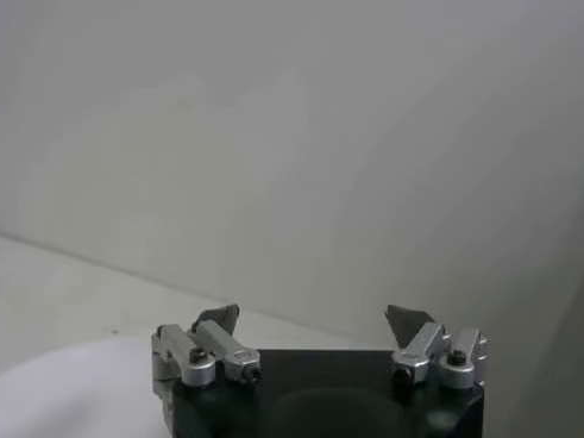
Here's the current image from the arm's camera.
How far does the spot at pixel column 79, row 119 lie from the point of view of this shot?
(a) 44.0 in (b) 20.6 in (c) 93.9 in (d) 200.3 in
(b)
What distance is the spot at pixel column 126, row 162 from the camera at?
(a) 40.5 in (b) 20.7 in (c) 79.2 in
(b)
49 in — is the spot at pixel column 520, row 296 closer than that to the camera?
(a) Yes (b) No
(a)
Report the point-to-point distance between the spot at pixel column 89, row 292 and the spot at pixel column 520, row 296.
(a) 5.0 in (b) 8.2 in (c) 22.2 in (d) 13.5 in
(c)
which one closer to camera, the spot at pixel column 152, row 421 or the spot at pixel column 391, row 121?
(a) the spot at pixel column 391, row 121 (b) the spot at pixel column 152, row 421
(b)
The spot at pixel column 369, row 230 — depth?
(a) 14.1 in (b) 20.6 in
(b)
